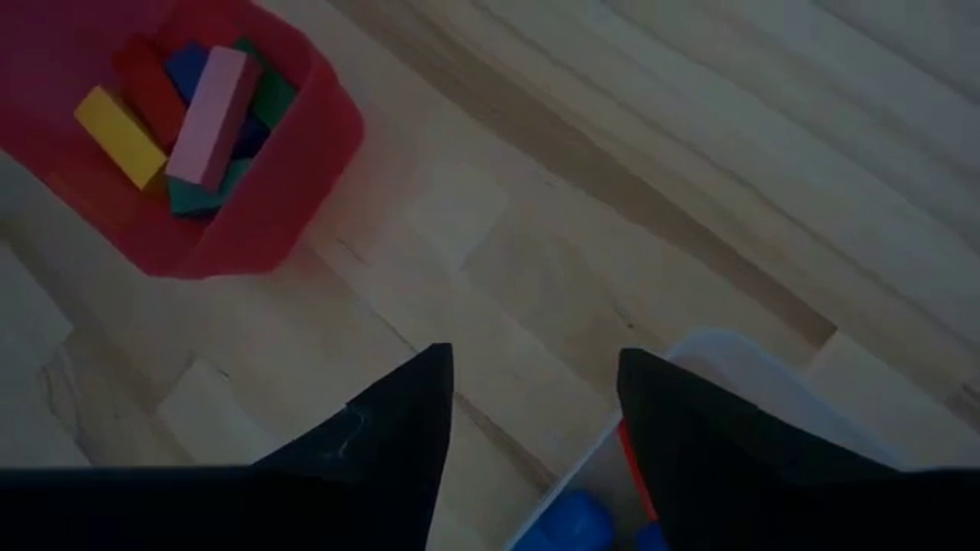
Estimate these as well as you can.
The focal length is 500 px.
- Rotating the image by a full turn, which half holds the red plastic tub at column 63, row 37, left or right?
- left
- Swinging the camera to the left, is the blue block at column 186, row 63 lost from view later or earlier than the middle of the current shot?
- later
